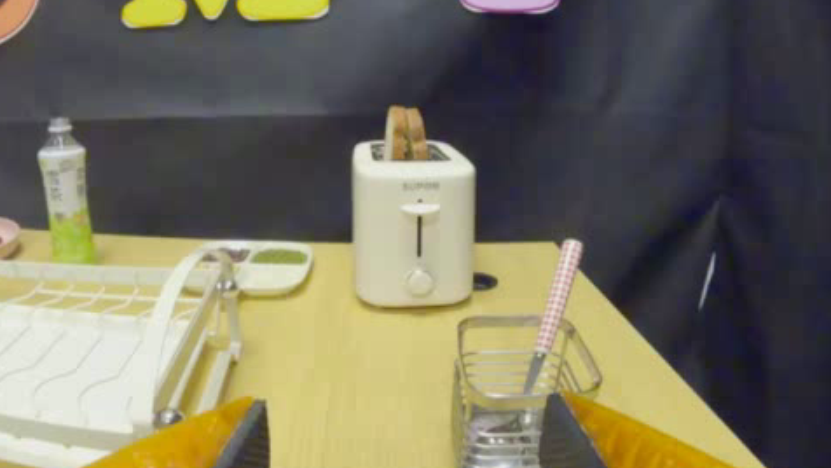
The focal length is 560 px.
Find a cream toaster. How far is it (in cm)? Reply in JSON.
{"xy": [409, 196], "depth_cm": 56.3}
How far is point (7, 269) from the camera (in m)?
0.465
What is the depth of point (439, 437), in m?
0.358
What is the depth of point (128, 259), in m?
0.713
